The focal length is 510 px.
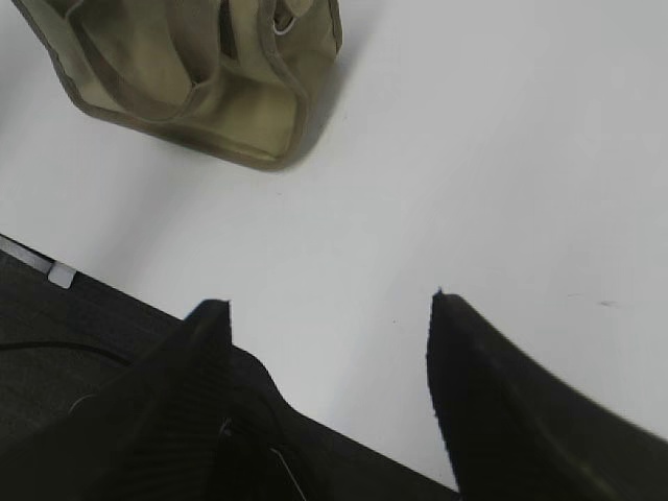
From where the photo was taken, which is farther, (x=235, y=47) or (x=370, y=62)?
(x=370, y=62)

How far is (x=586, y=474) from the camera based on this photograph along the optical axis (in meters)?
0.058

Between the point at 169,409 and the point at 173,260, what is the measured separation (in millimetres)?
396

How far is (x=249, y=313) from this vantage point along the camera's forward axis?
44.1cm

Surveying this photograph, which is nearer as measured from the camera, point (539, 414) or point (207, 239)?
point (539, 414)

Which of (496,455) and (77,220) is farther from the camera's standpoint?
(77,220)

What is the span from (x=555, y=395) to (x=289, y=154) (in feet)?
1.329

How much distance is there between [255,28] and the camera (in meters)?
0.362

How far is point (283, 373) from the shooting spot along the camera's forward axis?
426mm

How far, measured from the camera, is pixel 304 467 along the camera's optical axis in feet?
3.204

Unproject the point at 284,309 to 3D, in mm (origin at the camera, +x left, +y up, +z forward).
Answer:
(45, -67, 442)

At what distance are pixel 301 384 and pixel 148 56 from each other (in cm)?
29.5

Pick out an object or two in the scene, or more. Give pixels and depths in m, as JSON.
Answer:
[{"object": "bag", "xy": [199, 73], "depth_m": 0.401}, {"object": "dark floor", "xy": [42, 381], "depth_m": 1.073}]

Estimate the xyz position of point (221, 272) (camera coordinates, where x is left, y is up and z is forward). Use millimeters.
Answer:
(101, -37, 453)

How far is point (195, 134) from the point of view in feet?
1.576

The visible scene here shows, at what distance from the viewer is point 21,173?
1.593 feet

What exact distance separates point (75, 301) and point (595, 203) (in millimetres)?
1051

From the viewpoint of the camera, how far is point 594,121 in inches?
19.23
